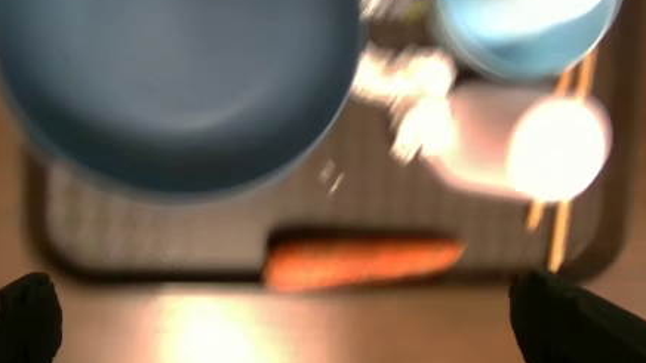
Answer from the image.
| lateral move to align with the light-blue cup at (513, 52) (centimeters) | right by 14 |
